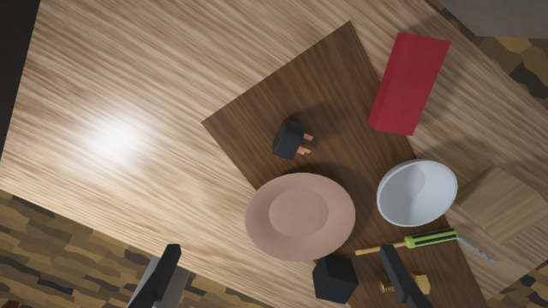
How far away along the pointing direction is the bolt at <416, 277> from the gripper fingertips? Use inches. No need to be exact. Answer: 9
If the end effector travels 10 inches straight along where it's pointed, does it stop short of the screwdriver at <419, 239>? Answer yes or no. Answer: No.
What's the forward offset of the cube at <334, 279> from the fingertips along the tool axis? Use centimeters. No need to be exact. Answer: 18
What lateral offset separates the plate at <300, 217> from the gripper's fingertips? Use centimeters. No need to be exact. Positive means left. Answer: -3
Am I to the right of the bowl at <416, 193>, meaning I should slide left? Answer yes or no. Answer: No.
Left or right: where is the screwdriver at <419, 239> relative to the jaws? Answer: right
